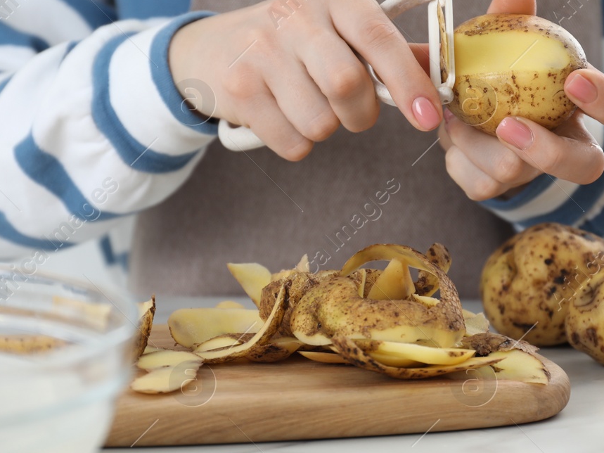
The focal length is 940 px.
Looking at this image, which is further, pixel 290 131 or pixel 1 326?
pixel 290 131

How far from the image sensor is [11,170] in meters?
0.90

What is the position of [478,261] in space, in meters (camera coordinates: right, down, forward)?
(0.20, 0.04, 1.05)

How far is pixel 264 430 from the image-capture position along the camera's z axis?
512 millimetres

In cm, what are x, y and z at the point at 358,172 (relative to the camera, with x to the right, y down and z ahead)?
(6, -6, 100)

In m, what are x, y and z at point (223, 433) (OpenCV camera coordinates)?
(-0.04, 0.11, 0.51)

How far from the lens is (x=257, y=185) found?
39.6 inches

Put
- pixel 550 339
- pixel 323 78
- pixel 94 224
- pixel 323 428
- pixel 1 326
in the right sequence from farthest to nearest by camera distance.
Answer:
pixel 94 224
pixel 550 339
pixel 323 78
pixel 323 428
pixel 1 326

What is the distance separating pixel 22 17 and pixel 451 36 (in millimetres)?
602

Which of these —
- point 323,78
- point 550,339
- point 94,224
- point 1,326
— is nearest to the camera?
point 1,326

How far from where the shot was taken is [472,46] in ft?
2.01

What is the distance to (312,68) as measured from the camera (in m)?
0.62

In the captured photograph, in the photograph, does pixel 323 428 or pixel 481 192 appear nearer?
pixel 323 428

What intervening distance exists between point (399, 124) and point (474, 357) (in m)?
0.49

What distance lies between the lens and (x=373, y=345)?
53cm

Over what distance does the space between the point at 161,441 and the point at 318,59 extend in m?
0.26

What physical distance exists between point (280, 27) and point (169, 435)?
29 centimetres

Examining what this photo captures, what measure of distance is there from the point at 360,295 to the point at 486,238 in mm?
503

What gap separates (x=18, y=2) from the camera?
3.33ft

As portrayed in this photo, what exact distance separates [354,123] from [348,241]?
41cm

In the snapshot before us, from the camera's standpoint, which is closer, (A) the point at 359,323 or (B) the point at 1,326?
(B) the point at 1,326

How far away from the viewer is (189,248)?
103cm

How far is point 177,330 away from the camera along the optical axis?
62cm
